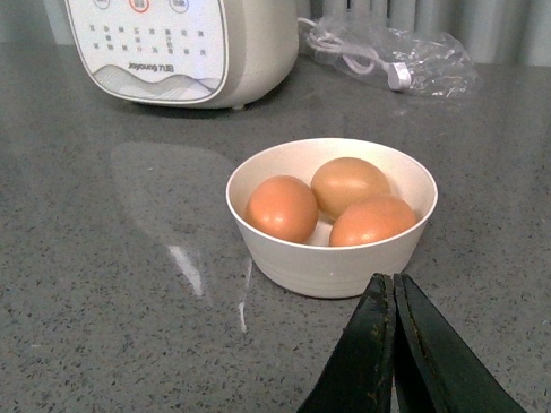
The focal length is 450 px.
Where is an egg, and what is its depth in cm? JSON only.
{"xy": [281, 208], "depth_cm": 25.0}
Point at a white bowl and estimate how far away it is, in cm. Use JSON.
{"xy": [313, 269], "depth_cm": 22.0}
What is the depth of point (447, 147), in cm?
41.5
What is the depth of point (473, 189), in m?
0.350
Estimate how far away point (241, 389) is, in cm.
19.6
